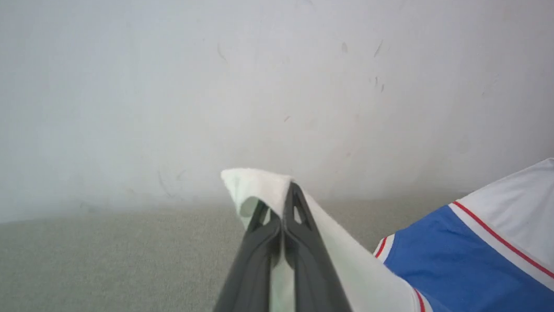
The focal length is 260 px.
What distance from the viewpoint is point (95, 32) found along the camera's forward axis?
373mm

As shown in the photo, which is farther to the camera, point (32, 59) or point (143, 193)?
point (143, 193)

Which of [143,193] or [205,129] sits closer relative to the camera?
[205,129]

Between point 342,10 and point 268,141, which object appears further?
point 268,141

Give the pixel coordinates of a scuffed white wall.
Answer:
(219,66)

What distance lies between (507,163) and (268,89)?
2.390 ft

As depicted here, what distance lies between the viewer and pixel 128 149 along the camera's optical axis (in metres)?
0.476

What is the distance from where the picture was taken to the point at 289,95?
0.469 meters

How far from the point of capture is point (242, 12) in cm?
38.7

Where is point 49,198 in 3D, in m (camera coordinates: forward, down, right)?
(0.499, 0.081, -0.438)

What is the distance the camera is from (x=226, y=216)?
414 mm

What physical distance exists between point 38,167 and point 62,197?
0.242ft

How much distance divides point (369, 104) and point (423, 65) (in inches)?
4.84

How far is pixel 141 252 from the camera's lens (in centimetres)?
34.0

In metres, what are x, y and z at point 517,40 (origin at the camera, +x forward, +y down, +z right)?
(0.479, -0.236, 0.483)

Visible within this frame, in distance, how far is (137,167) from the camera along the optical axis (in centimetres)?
49.7

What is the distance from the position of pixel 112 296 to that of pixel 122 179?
27.2cm

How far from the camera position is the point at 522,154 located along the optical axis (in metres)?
0.674
